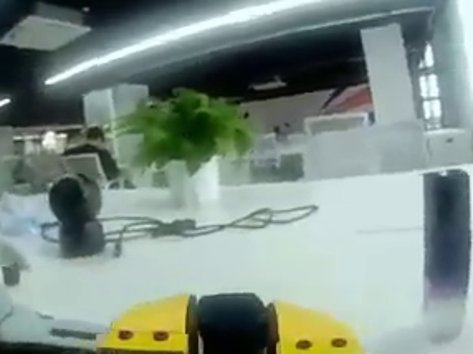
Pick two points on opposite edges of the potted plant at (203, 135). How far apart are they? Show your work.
Actual span ~ 27.0 cm
Edge pixels: (153, 168), (241, 112)
Apparent span = sqrt((241 - 153)**2 + (168 - 112)**2) = 104 px
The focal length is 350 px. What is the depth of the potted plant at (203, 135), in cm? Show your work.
Depth = focal length * actual span / apparent span = 350 * 27.0 / 104 = 90.9 cm
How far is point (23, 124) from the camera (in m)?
4.37
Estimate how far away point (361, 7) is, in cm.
416.6
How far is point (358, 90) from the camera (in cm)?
480.9
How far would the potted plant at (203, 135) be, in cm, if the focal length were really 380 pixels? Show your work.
Depth = focal length * actual span / apparent span = 380 * 27.0 / 104 = 98.7 cm
